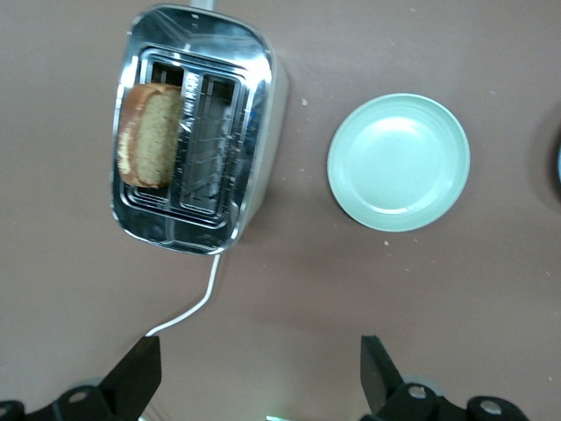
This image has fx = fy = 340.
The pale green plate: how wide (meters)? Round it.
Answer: Just about 0.20m.
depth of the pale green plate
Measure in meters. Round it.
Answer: I'd say 0.51m.
